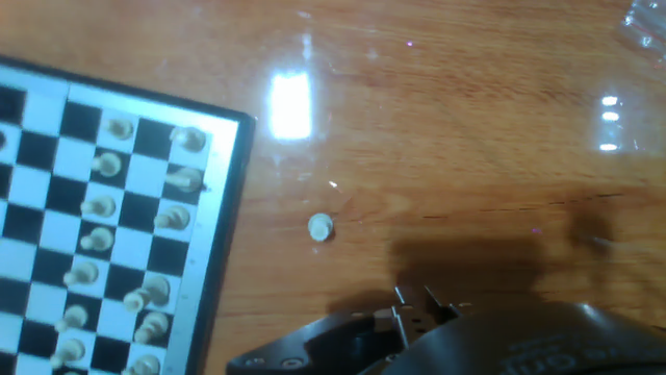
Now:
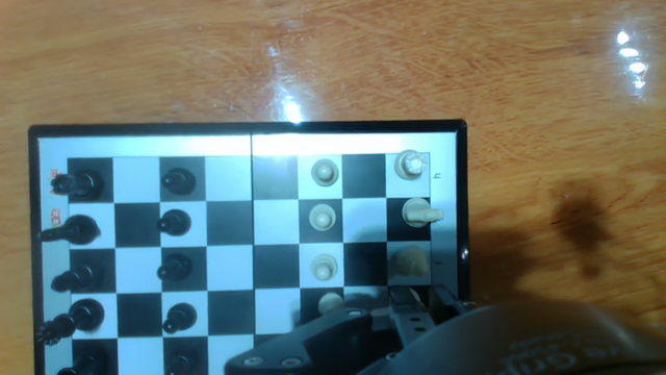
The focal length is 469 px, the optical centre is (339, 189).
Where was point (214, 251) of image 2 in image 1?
[19, 171]
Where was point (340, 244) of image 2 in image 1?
[122, 191]
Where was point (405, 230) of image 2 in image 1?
[177, 192]
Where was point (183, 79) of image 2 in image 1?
[36, 27]
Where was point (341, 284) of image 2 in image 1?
[115, 224]
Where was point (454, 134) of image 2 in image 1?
[237, 124]
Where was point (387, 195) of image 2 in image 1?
[169, 160]
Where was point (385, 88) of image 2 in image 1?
[200, 73]
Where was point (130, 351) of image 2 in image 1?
out of view
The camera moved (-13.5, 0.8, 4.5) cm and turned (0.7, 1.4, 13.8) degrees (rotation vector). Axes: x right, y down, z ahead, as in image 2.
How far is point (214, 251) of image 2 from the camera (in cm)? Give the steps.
Same point in image 1: (19, 171)
Lens distortion: small
Corrected for the turn = (19, 171) rotated by (-0.7, -1.4, -13.8) degrees = (8, 256)
Disparity in x = 8 - 214 = -206 px
Pixels from centre = 8 - 339 = -331 px
Depth = (focal length * move right - pixels from centre * move ahead) / disparity = (469 * (-13.5) - (-331) * 4.5) / (-206) = (-6331.5 - (-1489.5)) / (-206) = -4842 / (-206) = 23.5 cm
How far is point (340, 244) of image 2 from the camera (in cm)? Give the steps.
Same point in image 1: (122, 191)
Lens distortion: small
Corrected for the turn = (122, 191) rotated by (-0.7, -1.4, -13.8) degrees = (115, 250)
Disparity in x = 115 - 340 = -225 px
Pixels from centre = 115 - 339 = -224 px
Depth = (focal length * move right - pixels from centre * move ahead) / disparity = (469 * (-13.5) - (-224) * 4.5) / (-225) = (-6331.5 - (-1008)) / (-225) = -5323.5 / (-225) = 23.7 cm
